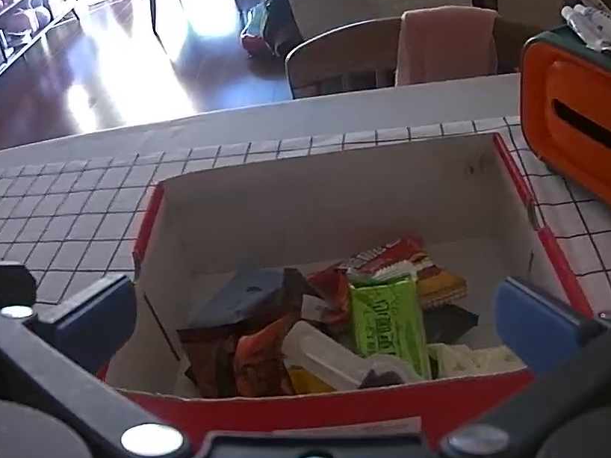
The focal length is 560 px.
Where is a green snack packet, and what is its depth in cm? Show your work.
Position in the image: (387, 314)
Edge pixels: (353, 335), (423, 326)
Size in the image = √((423 − 353)² + (335 − 326)²) = 71 px
Real size ≈ 4.6 cm
Depth = focal length × real size ÷ size in the image = 560 × 4.6 ÷ 71 = 36.3 cm
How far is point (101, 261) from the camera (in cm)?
53.3
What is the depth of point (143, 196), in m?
0.625
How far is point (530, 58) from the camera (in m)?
0.494
